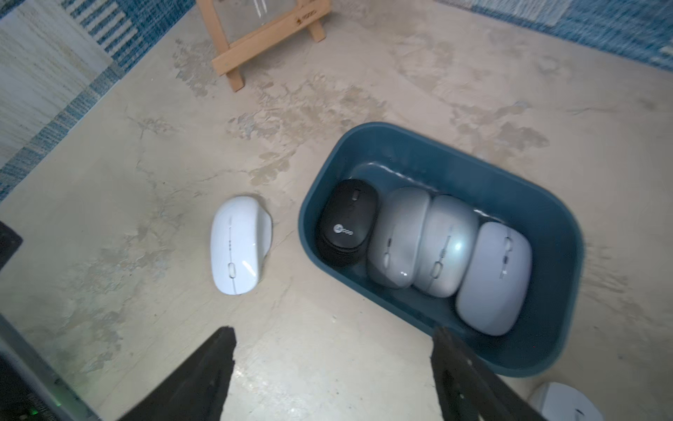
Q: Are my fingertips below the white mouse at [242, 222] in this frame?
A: Yes.
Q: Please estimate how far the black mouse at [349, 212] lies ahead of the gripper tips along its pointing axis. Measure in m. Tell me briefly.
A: I'd say 0.178 metres.
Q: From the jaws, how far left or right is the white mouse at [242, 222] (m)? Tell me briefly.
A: Looks like 0.108 metres left.
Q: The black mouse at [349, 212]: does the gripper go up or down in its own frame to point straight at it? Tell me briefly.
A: Go down.
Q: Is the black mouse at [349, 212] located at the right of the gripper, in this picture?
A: yes
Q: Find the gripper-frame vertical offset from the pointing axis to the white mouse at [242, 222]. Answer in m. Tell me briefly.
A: Shift 0.050 metres down.
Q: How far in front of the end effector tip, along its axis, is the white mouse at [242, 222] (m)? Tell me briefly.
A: It's 0.177 metres.
